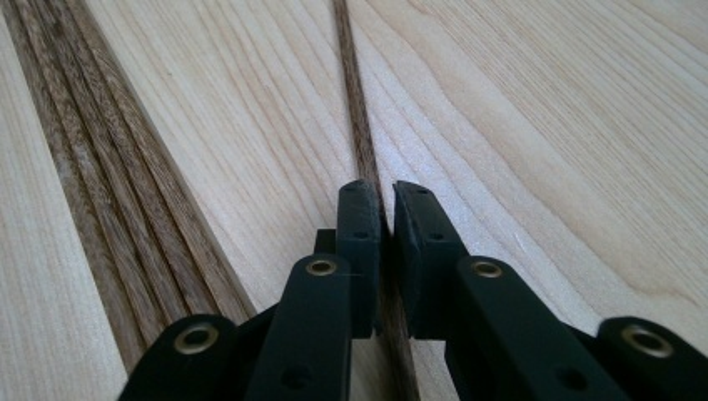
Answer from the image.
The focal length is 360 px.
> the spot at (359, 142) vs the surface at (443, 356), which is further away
the spot at (359, 142)
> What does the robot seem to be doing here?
Picking up a thin brown stick
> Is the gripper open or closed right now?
It's slightly open, with a narrow gap between the jaws.
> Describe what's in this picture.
A black two-jaw gripper is positioned around a thin dark brown wooden stick on a pale wood-grain surface, with a few similar sticks lying side by side to the left.
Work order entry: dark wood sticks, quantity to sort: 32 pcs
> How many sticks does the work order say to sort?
32 pcs
